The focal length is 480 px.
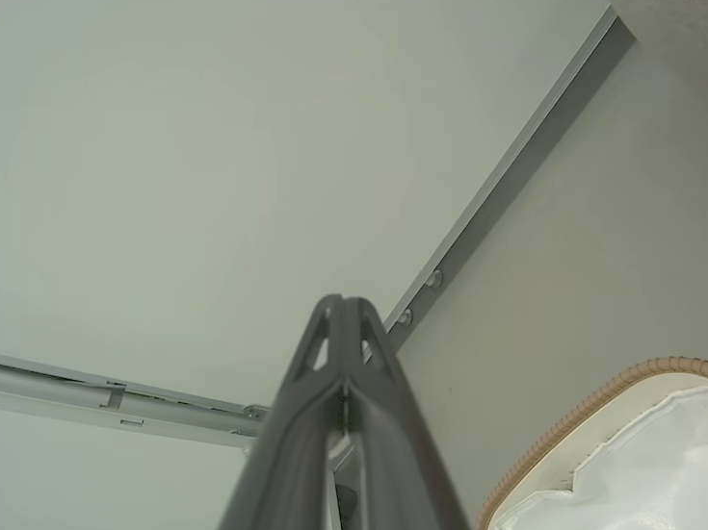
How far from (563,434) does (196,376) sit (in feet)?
2.05

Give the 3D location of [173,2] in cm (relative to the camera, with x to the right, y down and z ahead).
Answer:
(-19.6, -28.7, 49.8)

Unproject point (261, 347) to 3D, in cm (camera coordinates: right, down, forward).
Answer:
(-16.0, 14.4, 80.6)

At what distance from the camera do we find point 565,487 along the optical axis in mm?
417

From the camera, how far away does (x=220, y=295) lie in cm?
73.0

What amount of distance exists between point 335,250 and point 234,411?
401mm

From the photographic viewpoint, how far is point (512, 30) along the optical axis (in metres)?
0.57

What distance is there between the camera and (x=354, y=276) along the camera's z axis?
0.75m

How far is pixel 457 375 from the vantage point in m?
0.72

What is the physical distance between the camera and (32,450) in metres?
0.62

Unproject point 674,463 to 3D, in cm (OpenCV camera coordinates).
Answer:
(24.5, 15.2, 36.3)

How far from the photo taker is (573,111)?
0.67 meters

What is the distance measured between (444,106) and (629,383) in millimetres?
403

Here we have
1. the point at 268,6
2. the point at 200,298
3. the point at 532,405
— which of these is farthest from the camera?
the point at 200,298

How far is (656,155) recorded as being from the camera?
52.8cm

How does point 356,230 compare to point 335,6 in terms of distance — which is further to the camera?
point 356,230

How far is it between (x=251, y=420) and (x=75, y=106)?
616 millimetres

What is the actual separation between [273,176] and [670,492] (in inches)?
21.05

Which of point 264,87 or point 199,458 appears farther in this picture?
point 199,458

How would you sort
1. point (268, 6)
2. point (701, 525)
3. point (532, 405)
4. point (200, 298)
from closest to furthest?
point (701, 525) < point (268, 6) < point (532, 405) < point (200, 298)

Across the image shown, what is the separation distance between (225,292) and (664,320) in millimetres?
568

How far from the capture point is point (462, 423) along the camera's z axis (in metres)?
0.68
